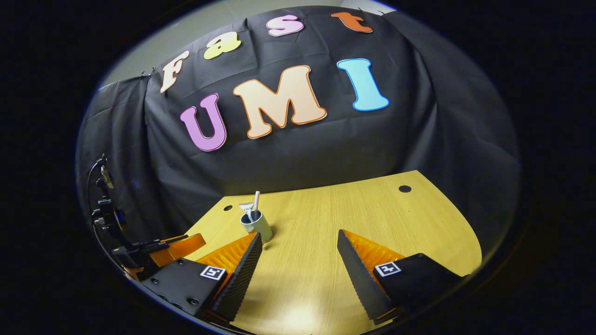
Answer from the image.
How far does the cup seen at (257, 226) sit from the surface at (372, 234)? (Unit: inches)
13.1
Let me check the distance from the surface at (315, 77) to the surface at (188, 156). (Unit: inches)
33.2
Depth estimate for the cup seen at (257, 226), please. (Unit: inches)
15.9
Looking at this photo, is the surface at (315, 77) farther from the camera than the surface at (383, 145)?
no
camera to the surface at (372, 234) distance pls
(Unit: inches)
13.6
How far back from the lens is the surface at (272, 82)? (Unit: inches)
21.7
Does the surface at (239, 197) sit beyond the 24 inches mark from the camera?
yes
What's the depth of the surface at (188, 156) in this frame? (Unit: inches)
28.5
